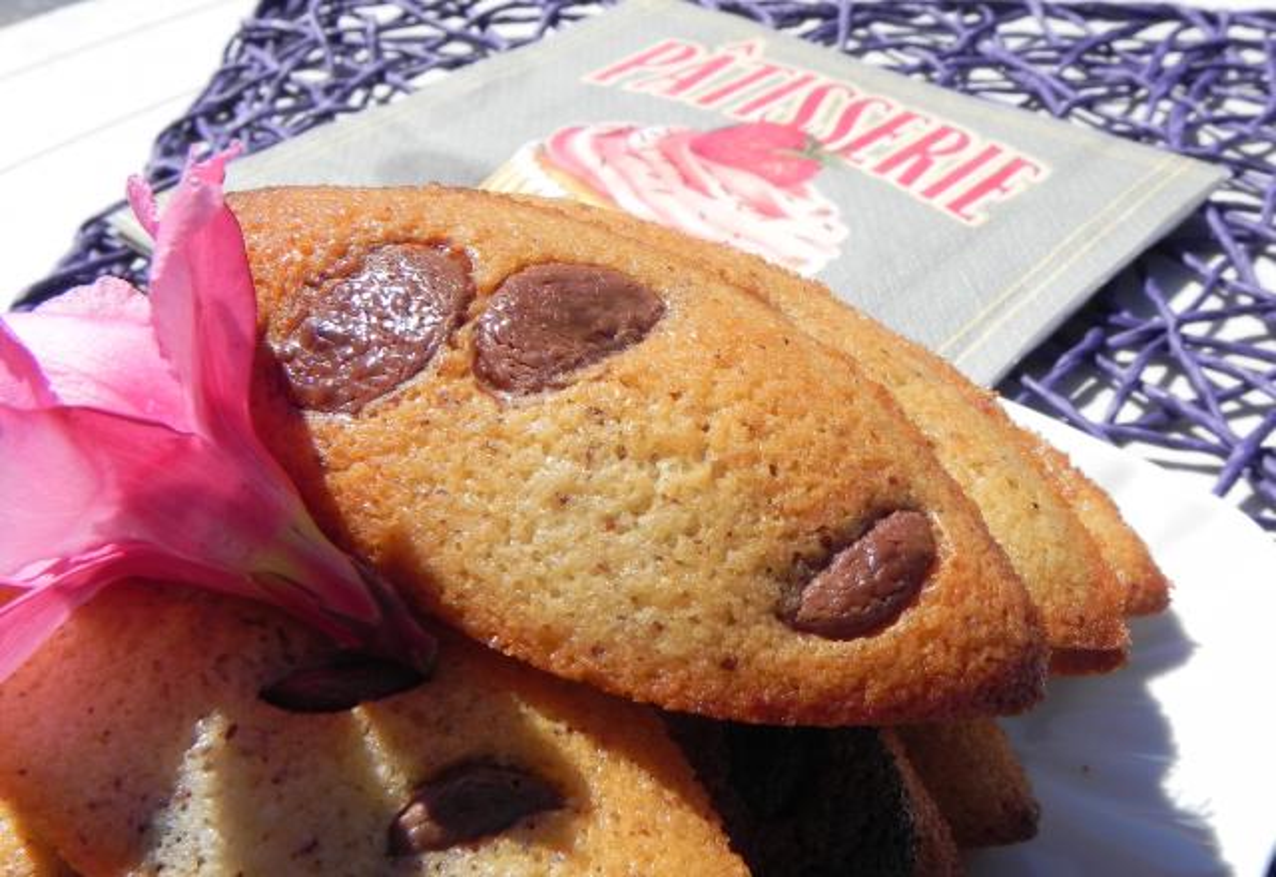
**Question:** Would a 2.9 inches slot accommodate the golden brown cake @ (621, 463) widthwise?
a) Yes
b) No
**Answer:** a

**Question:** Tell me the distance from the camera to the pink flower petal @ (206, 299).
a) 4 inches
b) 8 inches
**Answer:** b

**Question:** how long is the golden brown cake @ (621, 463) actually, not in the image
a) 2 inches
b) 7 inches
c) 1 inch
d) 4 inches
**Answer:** d

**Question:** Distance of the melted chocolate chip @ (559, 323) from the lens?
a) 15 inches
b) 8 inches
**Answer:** b

